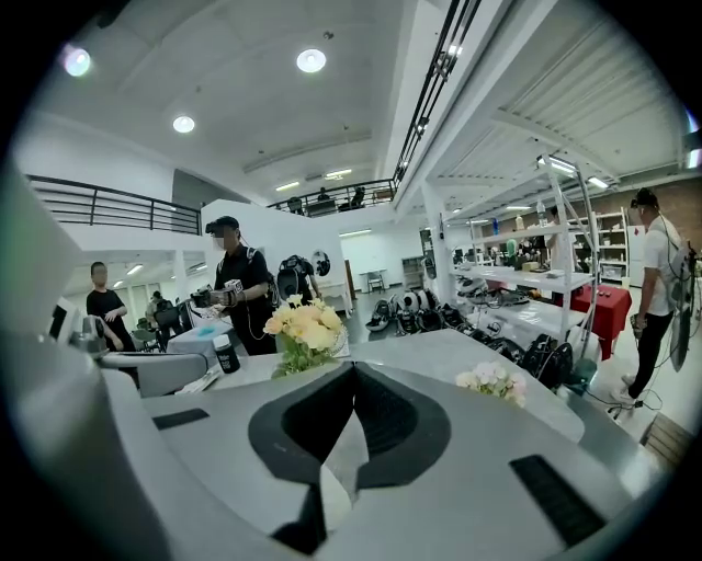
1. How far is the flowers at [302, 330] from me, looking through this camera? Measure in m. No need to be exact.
From where the picture was taken, the flowers at [302, 330] is about 0.27m away.
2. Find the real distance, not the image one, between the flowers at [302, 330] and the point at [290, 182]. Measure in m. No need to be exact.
The direct distance between the flowers at [302, 330] and the point at [290, 182] works out to 8.92m.
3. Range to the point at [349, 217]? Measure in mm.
The camera is separated from the point at [349, 217] by 5000mm.
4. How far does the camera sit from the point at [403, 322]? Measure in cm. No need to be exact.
The camera is separated from the point at [403, 322] by 244cm.
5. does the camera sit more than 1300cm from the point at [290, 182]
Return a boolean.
False
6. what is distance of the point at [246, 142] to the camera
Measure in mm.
Seen from the camera, the point at [246, 142] lies at a depth of 4064mm.
